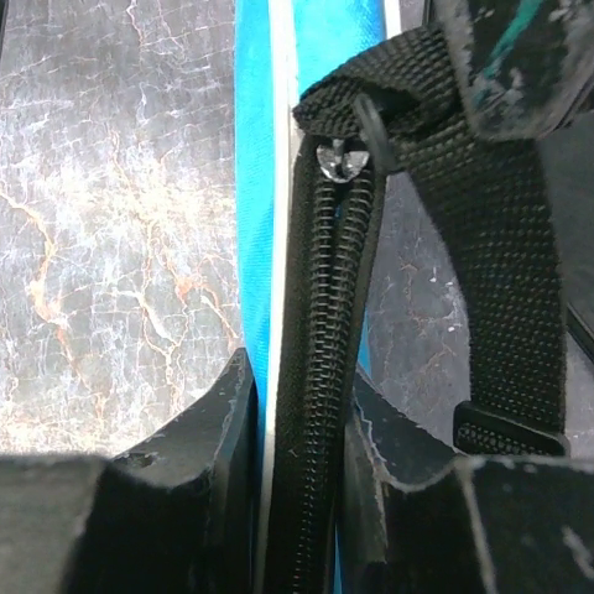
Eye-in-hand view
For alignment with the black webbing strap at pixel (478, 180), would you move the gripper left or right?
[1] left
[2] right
2
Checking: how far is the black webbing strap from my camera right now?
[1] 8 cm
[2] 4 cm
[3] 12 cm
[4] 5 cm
1
